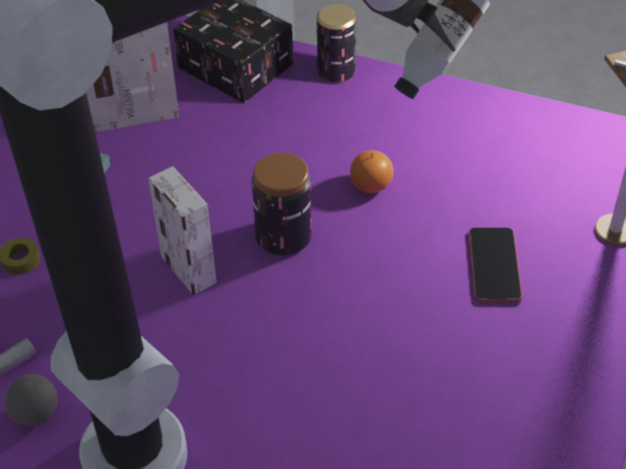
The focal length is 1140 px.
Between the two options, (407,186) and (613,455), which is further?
(407,186)

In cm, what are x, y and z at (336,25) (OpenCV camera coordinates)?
(3.8, -34.1, 186.6)

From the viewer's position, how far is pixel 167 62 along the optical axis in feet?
5.942

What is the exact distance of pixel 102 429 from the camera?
1.358 m

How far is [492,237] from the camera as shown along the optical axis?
1703 millimetres

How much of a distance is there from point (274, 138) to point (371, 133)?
15.9 centimetres

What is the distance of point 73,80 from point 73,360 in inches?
17.53

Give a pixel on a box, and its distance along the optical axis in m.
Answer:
[234, 48], 1.885 m

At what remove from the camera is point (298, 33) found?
11.364ft

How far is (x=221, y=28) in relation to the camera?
1.920 meters

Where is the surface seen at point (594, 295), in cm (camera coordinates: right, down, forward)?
(40.2, 8.7, 163.7)

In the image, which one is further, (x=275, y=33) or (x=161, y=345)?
(x=275, y=33)

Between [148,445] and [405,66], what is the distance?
1.864 feet

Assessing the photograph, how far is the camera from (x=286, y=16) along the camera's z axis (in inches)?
128.92

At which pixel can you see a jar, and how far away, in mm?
(282, 203), 1605 mm

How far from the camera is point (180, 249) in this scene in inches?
62.90

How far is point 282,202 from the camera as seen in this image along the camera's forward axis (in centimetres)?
160.3

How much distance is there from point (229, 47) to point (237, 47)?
0.042 feet
